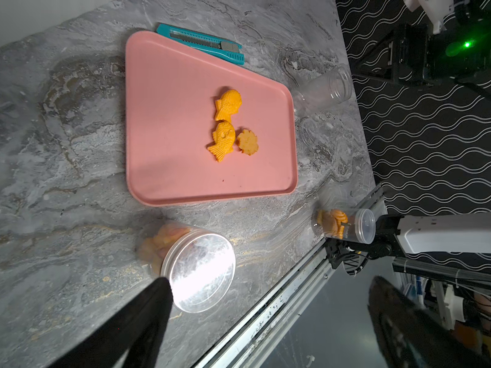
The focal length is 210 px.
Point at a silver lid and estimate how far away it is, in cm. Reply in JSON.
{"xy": [199, 261], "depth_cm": 17.7}
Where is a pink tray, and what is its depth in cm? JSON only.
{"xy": [177, 78], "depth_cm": 30.2}
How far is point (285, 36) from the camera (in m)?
0.477
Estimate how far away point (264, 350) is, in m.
0.360
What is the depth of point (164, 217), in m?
0.277
